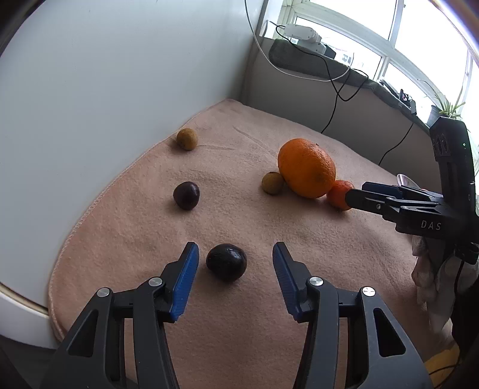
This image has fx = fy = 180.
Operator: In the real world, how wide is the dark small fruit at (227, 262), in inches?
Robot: approximately 1.1 inches
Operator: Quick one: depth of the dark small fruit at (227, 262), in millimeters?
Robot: approximately 117 millimeters
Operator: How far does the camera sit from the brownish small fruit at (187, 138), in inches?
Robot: approximately 8.5 inches
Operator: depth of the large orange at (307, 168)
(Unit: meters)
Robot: approximately 0.174 meters
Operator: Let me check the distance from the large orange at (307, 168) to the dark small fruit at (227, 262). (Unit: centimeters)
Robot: approximately 12.1 centimeters
